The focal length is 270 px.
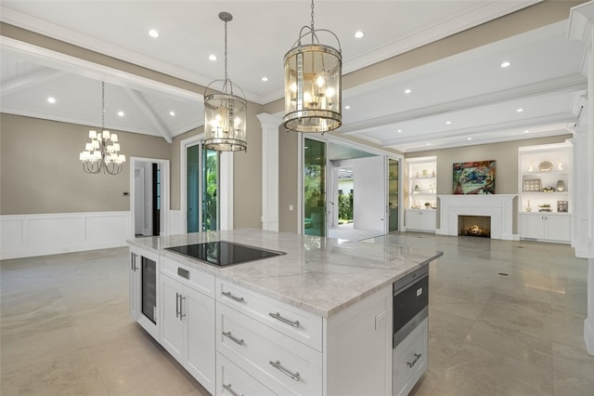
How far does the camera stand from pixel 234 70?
3.98 meters

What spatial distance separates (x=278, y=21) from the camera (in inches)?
114

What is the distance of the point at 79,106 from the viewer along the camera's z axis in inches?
237

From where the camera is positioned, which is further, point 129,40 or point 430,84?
point 430,84

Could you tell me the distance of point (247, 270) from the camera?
1605 mm

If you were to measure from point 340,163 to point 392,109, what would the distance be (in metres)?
5.88

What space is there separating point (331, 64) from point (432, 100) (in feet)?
13.6

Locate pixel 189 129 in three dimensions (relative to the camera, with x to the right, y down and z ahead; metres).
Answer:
(-2.70, -1.72, 6.86)

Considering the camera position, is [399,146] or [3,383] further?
[399,146]

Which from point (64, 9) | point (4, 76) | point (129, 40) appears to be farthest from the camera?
point (4, 76)

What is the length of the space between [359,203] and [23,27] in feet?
31.5

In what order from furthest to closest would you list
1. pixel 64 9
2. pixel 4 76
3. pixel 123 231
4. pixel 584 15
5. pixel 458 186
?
1. pixel 458 186
2. pixel 123 231
3. pixel 4 76
4. pixel 64 9
5. pixel 584 15

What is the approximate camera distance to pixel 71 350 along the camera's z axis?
92.6 inches

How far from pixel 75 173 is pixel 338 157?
27.5 ft

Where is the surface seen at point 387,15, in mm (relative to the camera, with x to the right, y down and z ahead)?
(917, -1848, 2762)

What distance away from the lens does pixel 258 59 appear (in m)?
3.68

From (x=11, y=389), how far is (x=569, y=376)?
13.0 feet

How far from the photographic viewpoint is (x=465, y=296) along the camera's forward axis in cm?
359

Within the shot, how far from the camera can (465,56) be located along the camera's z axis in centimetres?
291

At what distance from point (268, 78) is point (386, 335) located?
3.93 metres

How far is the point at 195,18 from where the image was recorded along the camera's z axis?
9.30 ft

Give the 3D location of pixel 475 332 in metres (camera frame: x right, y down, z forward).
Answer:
(1.75, 1.31, 2.66)

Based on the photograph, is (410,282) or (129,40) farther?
(129,40)
